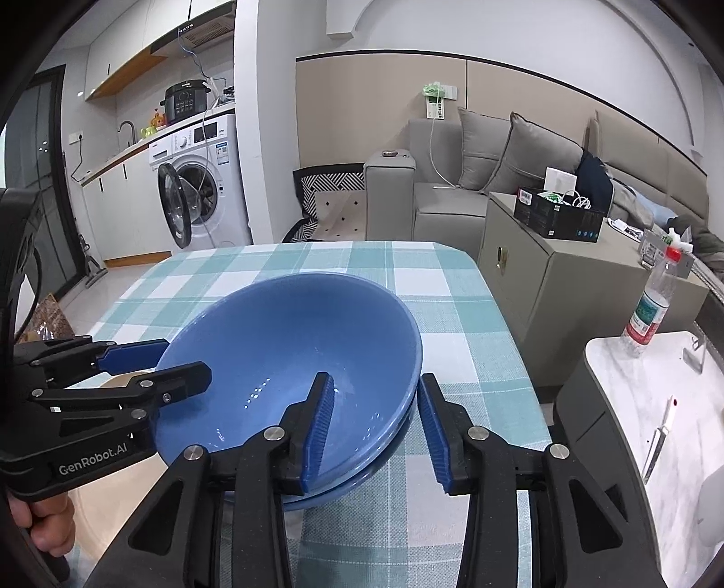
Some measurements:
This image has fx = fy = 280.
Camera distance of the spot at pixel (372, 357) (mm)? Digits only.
177
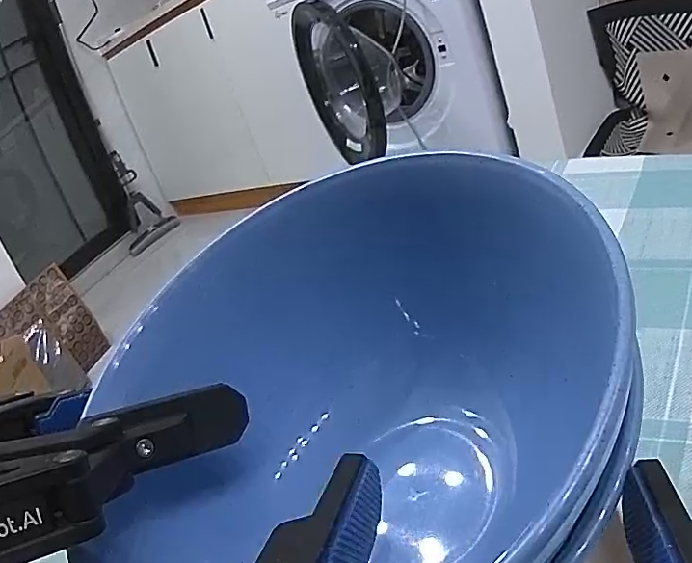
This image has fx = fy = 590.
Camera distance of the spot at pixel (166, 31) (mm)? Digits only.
2083
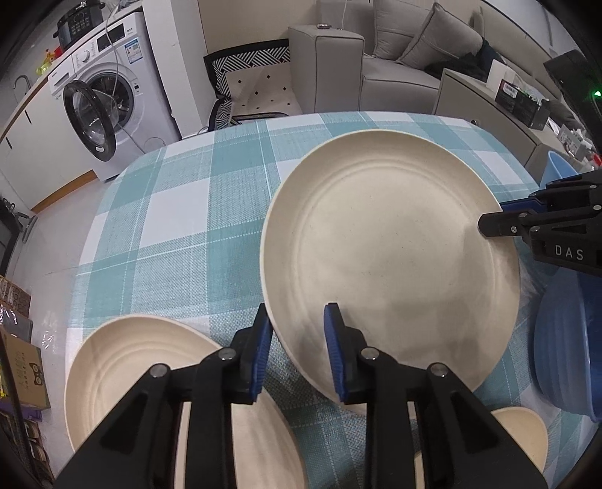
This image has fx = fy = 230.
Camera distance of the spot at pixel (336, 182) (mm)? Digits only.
159
